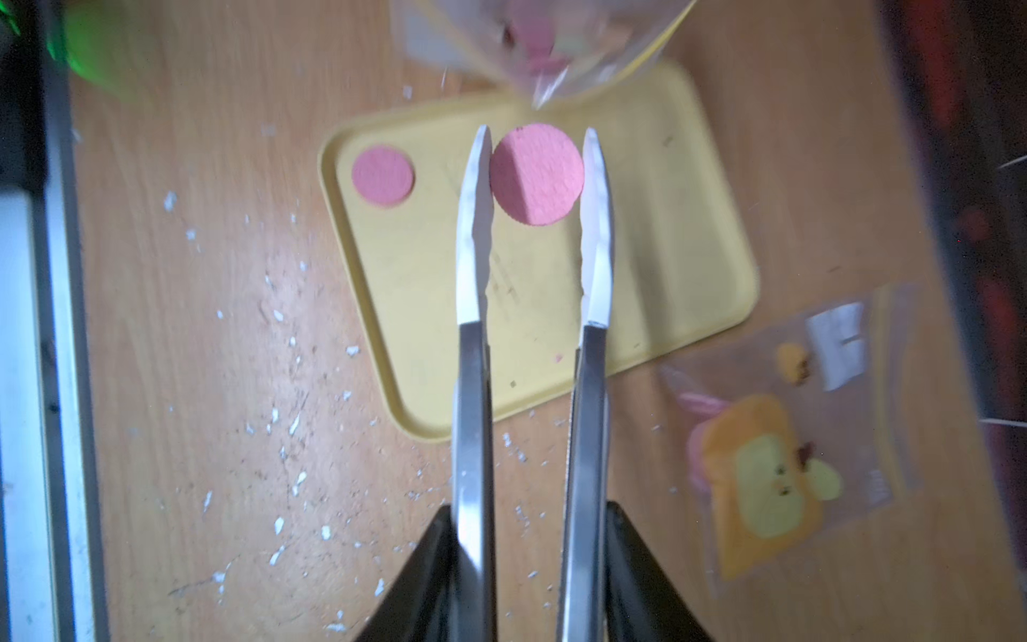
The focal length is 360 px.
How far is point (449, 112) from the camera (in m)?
0.279
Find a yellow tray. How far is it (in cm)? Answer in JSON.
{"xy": [667, 251], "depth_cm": 30.3}
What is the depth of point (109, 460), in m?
0.223
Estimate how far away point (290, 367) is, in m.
0.246
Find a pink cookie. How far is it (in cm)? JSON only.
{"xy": [536, 174], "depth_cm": 12.7}
